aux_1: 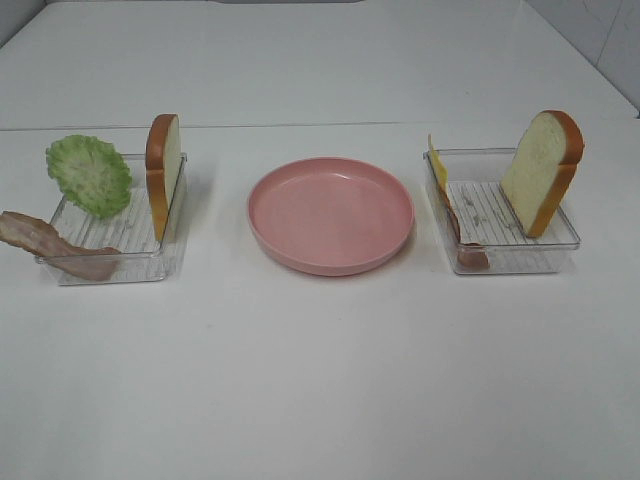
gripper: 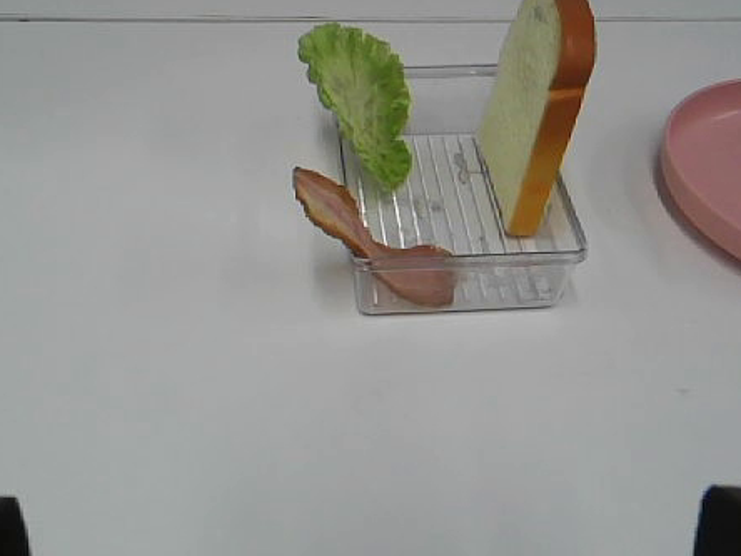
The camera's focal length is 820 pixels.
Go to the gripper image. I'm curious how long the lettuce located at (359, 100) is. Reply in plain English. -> around 10.3 cm
